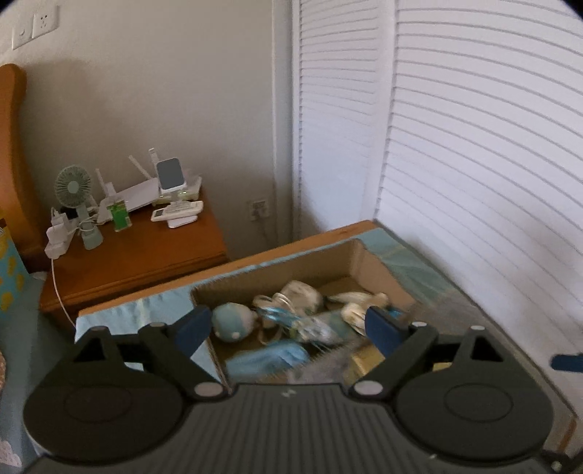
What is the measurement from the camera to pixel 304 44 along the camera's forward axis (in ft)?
2.082

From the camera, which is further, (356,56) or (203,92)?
(203,92)

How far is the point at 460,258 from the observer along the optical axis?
375 mm

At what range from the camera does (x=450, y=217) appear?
0.375m

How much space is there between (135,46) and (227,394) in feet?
2.868

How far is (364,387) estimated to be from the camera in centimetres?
6.1

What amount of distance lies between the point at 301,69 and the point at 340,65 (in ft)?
0.686

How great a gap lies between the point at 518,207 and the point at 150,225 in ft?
2.468

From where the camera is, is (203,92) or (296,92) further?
(296,92)

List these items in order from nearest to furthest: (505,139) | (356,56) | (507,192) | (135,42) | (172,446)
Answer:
(172,446) < (505,139) < (507,192) < (356,56) < (135,42)

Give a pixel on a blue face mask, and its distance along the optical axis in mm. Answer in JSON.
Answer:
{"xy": [268, 359], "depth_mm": 249}

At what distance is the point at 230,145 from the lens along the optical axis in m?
0.839

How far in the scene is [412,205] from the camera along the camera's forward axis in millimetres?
449

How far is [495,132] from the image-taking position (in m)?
0.256

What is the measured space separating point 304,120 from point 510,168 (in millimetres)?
650

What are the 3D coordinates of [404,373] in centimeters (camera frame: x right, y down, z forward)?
(3.2, 3.6, 6.5)

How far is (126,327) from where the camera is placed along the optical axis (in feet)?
1.055

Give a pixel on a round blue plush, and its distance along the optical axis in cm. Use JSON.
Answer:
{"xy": [231, 321], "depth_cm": 28.1}

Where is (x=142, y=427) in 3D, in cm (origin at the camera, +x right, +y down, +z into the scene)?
(-3.1, 3.9, 4.2)
